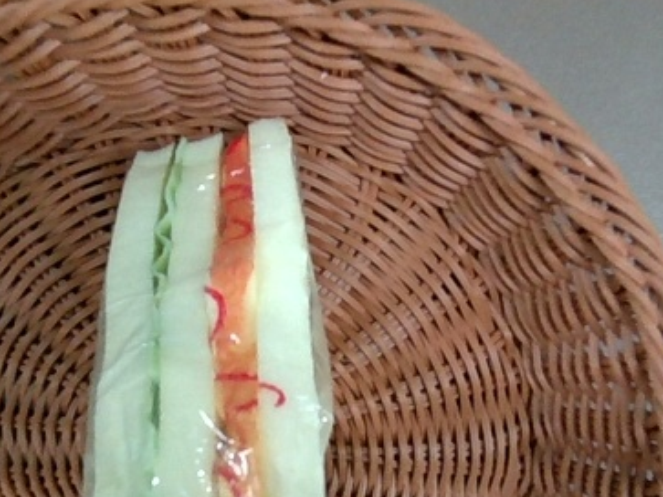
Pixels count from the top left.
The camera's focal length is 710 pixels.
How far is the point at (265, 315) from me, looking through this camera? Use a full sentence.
Seen from the camera, the point at (265, 315) lies at a depth of 156 mm.

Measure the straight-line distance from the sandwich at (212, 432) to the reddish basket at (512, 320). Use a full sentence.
The real-world distance between the sandwich at (212, 432) and the reddish basket at (512, 320) is approximately 124 mm.

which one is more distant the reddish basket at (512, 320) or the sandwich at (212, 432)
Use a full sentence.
Seen from the camera, of the reddish basket at (512, 320) and the sandwich at (212, 432) the further one is the reddish basket.

